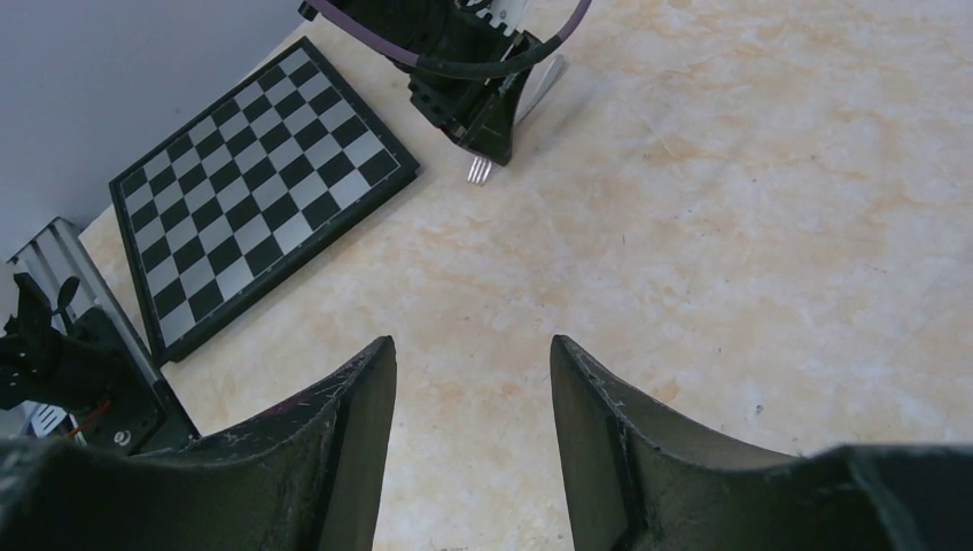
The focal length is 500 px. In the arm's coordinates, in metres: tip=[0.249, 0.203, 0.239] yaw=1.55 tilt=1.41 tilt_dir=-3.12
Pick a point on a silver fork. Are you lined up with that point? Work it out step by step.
Silver fork: pixel (481, 167)
Where the gripper would land, going straight down: (573, 470)
Gap right in the picture ≈ -0.061 m
Gap up in the picture ≈ 0.278 m
Picture right, in the arm's axes = (cos(yaw), sin(yaw)) = (cos(1.55), sin(1.55)) = (0.021, 1.000)
Picture up, in the arm's axes = (-sin(yaw), cos(yaw)) = (-1.000, 0.021)
Move = gap right * picture right + gap up * picture up = -0.061 * (0.021, 1.000) + 0.278 * (-1.000, 0.021) = (-0.279, -0.055) m
Goal = tip + move = (0.249, 0.203) + (-0.279, -0.055) = (-0.030, 0.148) m
Length of the move = sqrt((-0.279)^2 + (-0.055)^2) = 0.284 m
Lined up (within 0.02 m)? 0.284 >= 0.02, so no
